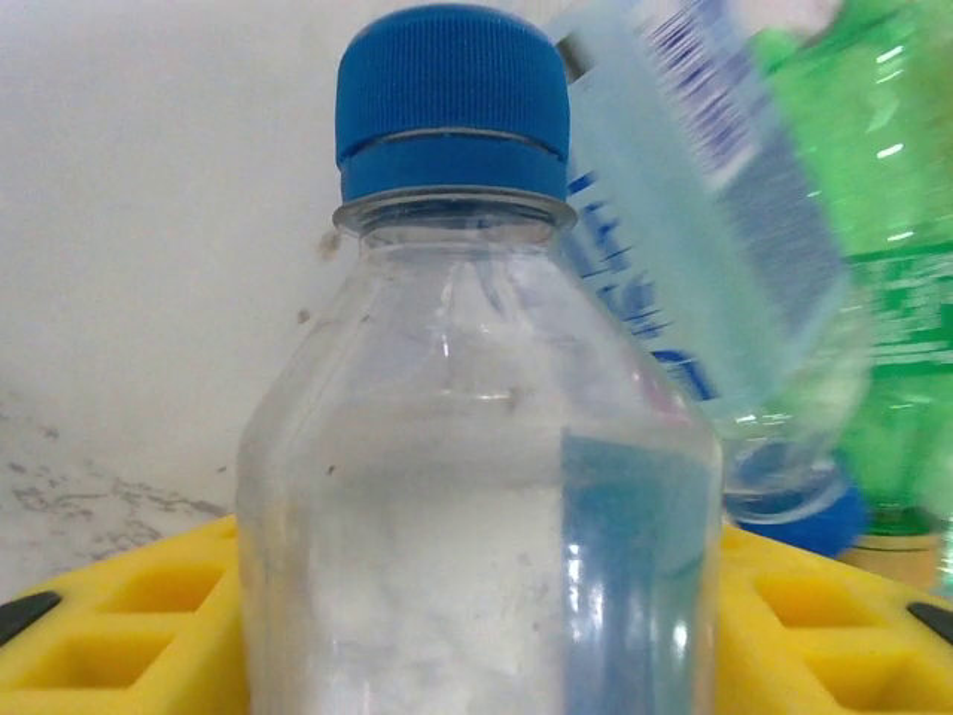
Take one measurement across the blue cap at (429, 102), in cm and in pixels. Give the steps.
Real size ≈ 2.8 cm
Edges: (337, 103), (567, 101)
Size in the image = √((567 - 337)² + (103 - 101)²) = 230 px
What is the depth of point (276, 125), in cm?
11.8
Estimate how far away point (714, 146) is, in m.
0.10
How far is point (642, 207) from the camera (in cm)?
9.6
